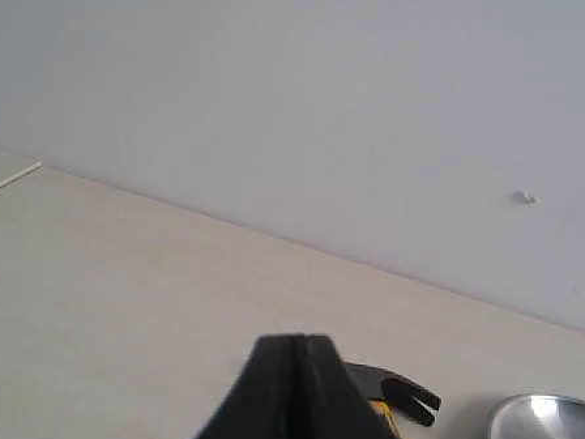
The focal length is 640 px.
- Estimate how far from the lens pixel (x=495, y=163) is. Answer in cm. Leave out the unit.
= 61.9
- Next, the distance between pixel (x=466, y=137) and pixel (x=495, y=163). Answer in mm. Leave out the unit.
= 38
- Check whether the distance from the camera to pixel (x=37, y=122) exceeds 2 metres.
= nope
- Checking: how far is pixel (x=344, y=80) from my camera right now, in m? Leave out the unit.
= 0.610
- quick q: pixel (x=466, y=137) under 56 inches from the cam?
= yep
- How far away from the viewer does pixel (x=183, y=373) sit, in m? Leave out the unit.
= 0.459
